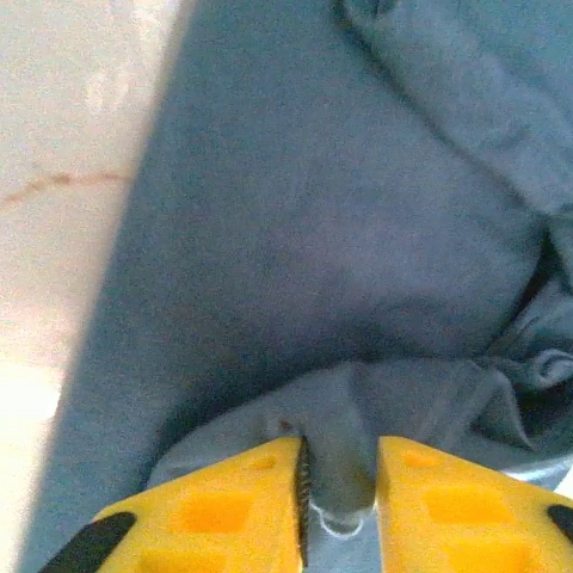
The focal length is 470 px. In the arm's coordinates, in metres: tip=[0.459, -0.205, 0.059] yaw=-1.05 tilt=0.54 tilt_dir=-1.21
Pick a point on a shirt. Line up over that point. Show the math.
Shirt: pixel (309, 239)
Spot straight below the gripper: (341, 460)
Gap right in the picture ≈ 0.009 m (measured parallel to the ground, though from here the point appears left of the landing spot)
Gap up in the picture ≈ 0.036 m
Picture right, in the arm's axes = (cos(yaw), sin(yaw)) = (cos(-1.05), sin(-1.05)) = (0.498, -0.867)
Picture up, in the arm's axes = (-sin(yaw), cos(yaw)) = (0.867, 0.498)
Move = gap right · picture right + gap up · picture up = 0.009 · (0.498, -0.867) + 0.036 · (0.867, 0.498) = (0.036, 0.010) m
Goal = tip + move = (0.459, -0.205) + (0.036, 0.010) = (0.495, -0.195) m
Length of the move = √(0.036² + 0.010²) = 0.037 m
Already lined up (within 0.02 m)? 0.037 ≥ 0.02, so no
